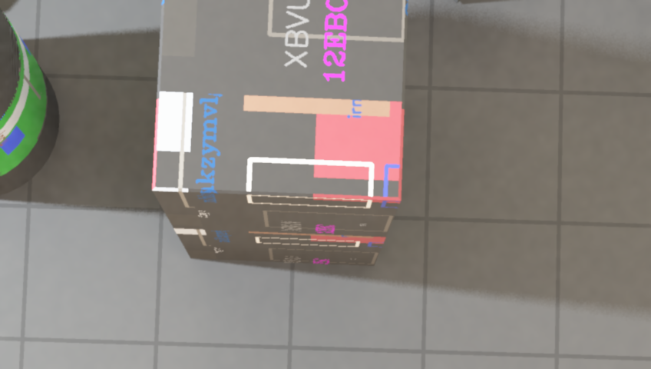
the spot at (397, 223) camera depth (meters) = 0.80
direct distance the spot at (172, 196)–the spot at (409, 125) (meters) = 0.22
camera range to the box at (281, 127) (meters) = 0.59
estimated depth of the spot at (172, 196) (meters) = 0.60
